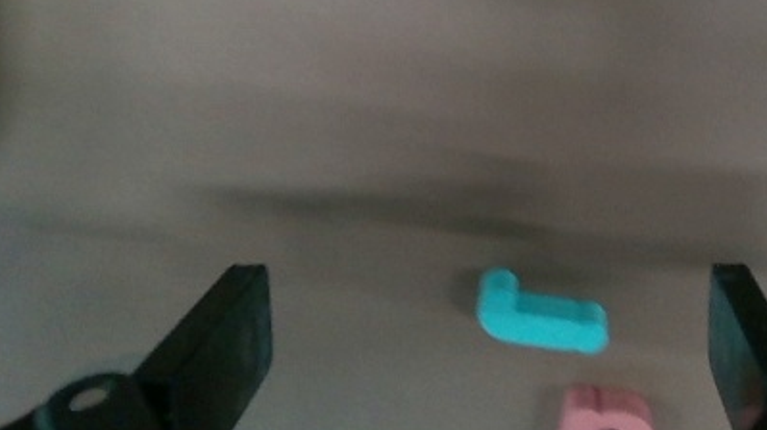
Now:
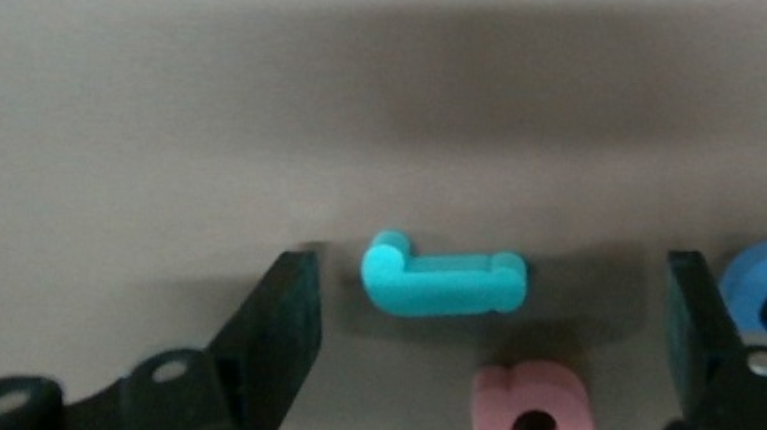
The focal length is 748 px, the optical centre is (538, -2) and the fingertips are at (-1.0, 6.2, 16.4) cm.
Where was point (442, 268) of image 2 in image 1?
[542, 307]
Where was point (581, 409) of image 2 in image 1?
out of view
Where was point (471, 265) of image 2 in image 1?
[565, 309]
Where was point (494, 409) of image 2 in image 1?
[579, 425]
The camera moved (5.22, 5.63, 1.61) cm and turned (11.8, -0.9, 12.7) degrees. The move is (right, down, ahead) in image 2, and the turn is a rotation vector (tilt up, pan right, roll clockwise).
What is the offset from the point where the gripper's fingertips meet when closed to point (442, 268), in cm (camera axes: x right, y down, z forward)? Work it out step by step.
In image 1: (542, 307)
Lens distortion: small
Without the rotation = (542, 307) rotated by (-11.8, 0.9, -12.7) degrees = (649, 495)
Parallax in y = 495 - 268 = 227 px
Pixels from centre = 495 - (-2) = 497 px
Depth = (focal length · move down - pixels from centre · move ahead) / parallax = (748 · 5.63 - 497 · 1.61) / 227 = (4211.24 - 800.17) / 227 = 3411.07 / 227 = 15.0 cm
Right of the camera = (x - centre x) · depth / focal length = (442 - 538) · 15.0 / 748 = -1.9 cm
Down from the camera = (y - centre y) · depth / focal length = (268 - (-2)) · 15.0 / 748 = 5.4 cm
From the fingertips = (right, down, depth) - fingertips = (-1.9, 5.4, 15.0) - (-1.0, 6.2, 16.4) = (-0.9, -0.8, -1.4) cm
Between the fingers? yes
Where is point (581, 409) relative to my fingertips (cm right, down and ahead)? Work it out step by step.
In image 1: out of view, so can't triangulate
Estimated depth ≈ 15.6 cm
Right of the camera = (x - centre x) · depth / focal length = (581 - 538) · 15.6 / 748 = 0.9 cm
Down from the camera = (y - centre y) · depth / focal length = (409 - (-2)) · 15.6 / 748 = 8.6 cm
From the fingertips = (right, down, depth) - fingertips = (0.9, 8.6, 15.6) - (-1.0, 6.2, 16.4) = (1.9, 2.4, -0.8) cm
Between the fingers? no
